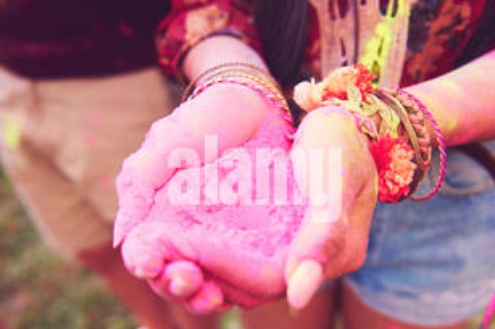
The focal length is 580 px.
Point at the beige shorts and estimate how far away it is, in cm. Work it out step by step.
Position in the image: (70, 144)
Endpoints: (57, 81), (89, 247)
Size in the image = sqrt((89 - 57)^2 + (247 - 81)^2) = 169 px
Real size ≈ 28.4 cm
Distance from the camera = focal length * real size / size in the image = 580 * 28.4 / 169 = 97.5 cm
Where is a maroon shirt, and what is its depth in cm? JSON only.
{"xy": [71, 18], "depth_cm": 83.0}
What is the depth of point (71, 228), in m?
1.098
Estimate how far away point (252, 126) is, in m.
0.589
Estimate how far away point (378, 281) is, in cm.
80.1
